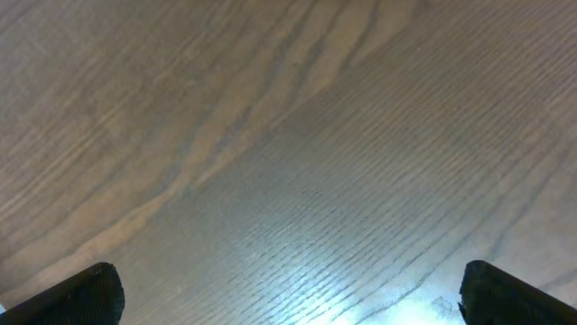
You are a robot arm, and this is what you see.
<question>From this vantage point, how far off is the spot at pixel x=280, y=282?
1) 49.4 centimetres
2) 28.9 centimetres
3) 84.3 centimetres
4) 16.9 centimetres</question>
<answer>2) 28.9 centimetres</answer>
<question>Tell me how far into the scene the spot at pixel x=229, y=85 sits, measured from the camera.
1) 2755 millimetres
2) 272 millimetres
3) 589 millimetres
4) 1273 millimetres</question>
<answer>2) 272 millimetres</answer>
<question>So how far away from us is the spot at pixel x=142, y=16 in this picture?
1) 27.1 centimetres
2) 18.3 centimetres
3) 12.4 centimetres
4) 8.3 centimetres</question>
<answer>1) 27.1 centimetres</answer>
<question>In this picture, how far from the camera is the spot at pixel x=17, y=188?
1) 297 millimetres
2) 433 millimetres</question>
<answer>1) 297 millimetres</answer>
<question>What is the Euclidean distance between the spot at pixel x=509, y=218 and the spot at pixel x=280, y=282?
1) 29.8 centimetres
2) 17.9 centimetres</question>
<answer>2) 17.9 centimetres</answer>
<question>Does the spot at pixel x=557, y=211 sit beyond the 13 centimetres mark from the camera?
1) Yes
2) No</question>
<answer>1) Yes</answer>
